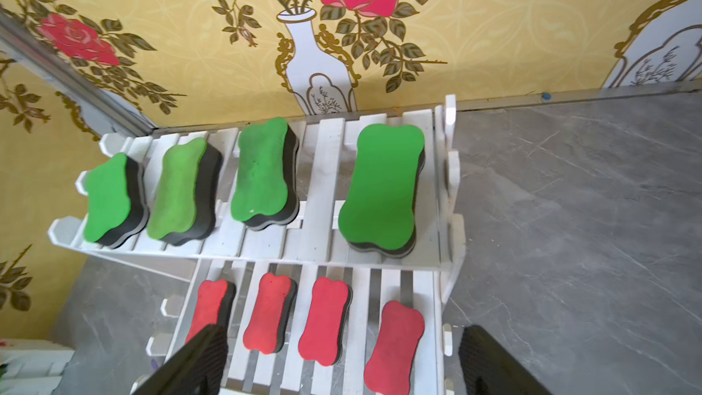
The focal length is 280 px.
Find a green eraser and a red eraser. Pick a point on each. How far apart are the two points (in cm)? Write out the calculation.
Green eraser: at (377, 212), depth: about 14.8 cm
Red eraser: at (388, 368), depth: about 23.9 cm
Gap across the image: about 13.5 cm
Depth gap = 23.9 - 14.8 = 9.1 cm
Total distance = sqrt(gap across the image^2 + depth gap^2) = sqrt(13.5^2 + 9.1^2) = 16.3 cm
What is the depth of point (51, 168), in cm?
59.4
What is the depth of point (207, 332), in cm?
8.7
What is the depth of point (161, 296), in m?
0.502
